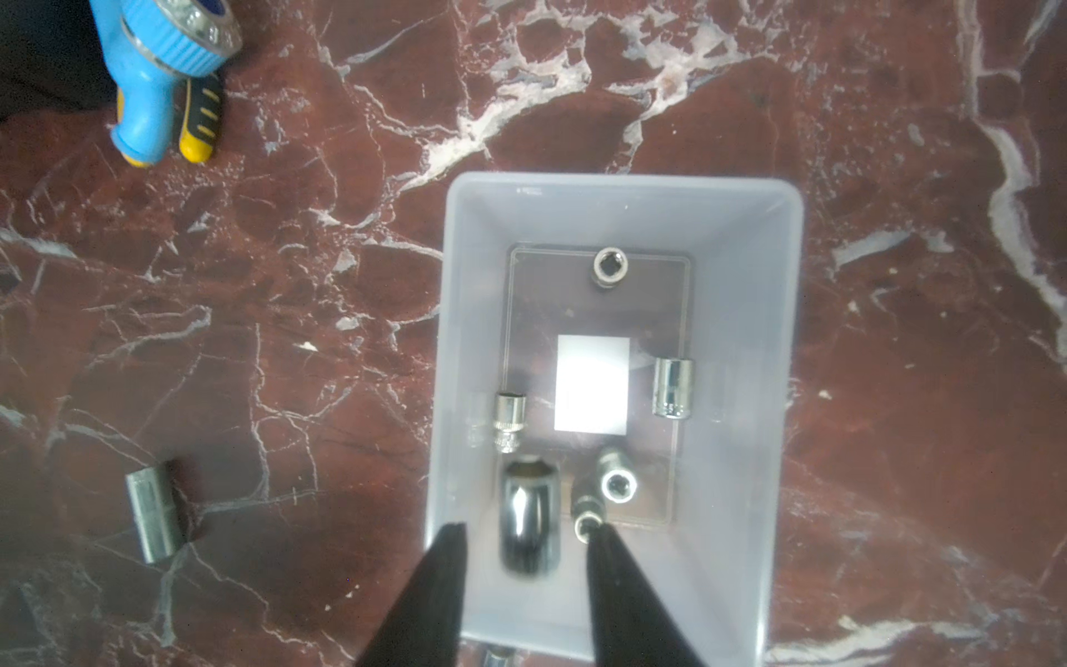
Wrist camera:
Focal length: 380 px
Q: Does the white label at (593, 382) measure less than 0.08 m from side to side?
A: yes
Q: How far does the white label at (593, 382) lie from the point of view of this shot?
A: approximately 0.189 m
